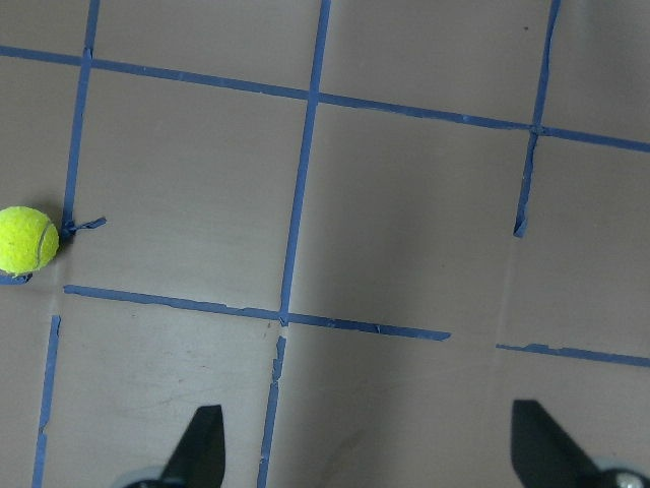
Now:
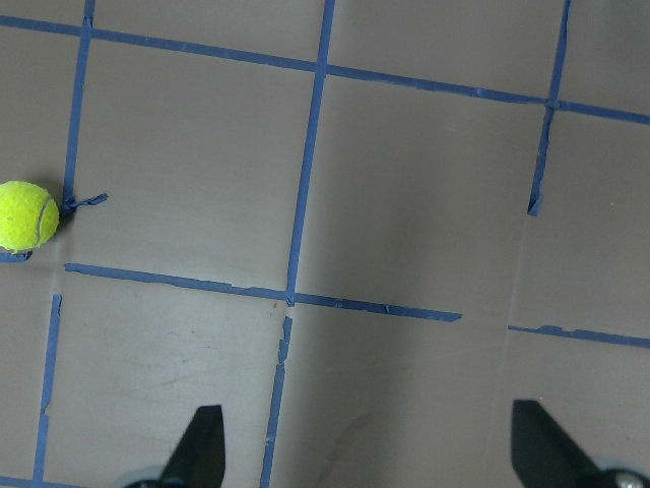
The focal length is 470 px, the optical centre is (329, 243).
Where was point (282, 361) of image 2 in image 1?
[276, 380]
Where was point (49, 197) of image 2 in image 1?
[49, 222]
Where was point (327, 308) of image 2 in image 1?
[320, 328]
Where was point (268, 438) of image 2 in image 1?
[262, 456]
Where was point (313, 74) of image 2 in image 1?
[305, 102]
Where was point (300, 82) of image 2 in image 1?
[292, 110]
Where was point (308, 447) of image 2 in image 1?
[301, 465]
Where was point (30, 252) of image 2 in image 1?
[31, 275]
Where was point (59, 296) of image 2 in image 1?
[58, 317]
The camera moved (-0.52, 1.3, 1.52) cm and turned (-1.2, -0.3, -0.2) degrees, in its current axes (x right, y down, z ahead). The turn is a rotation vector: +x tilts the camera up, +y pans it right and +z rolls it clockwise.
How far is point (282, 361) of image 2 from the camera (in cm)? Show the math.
Same point in image 1: (276, 380)
Lens distortion: small
Without the rotation = (276, 380) rotated by (1.2, 0.3, 0.2) degrees = (278, 369)
Disparity in y = 369 - 361 = 8 px, too small to triangulate
Depth by eye ≈ 50.4 cm
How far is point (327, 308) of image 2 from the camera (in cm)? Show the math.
Same point in image 1: (320, 328)
Lens distortion: small
Without the rotation = (320, 328) rotated by (1.2, 0.3, 0.2) degrees = (322, 318)
Disparity in y = 318 - 308 = 10 px
Pixels from centre = 318 - 243 = 75 px
Depth = (focal length × move down - pixels from centre × move ahead) / disparity = (470 × 1.3 - 75 × 1.52) / 10 = (611 - 114) / 10 = 497 / 10 = 49.7 cm
